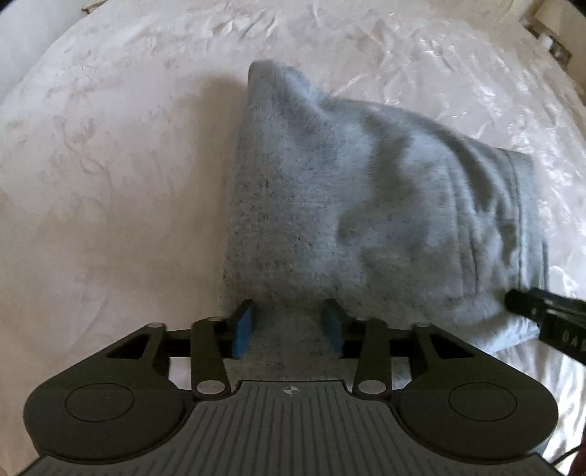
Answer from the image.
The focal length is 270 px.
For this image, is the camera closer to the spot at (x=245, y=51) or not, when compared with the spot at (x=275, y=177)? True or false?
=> False
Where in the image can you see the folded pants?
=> (x=348, y=201)
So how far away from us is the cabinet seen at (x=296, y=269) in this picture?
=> There isn't a cabinet in this view.
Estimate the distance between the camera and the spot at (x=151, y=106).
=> Around 22.5 centimeters
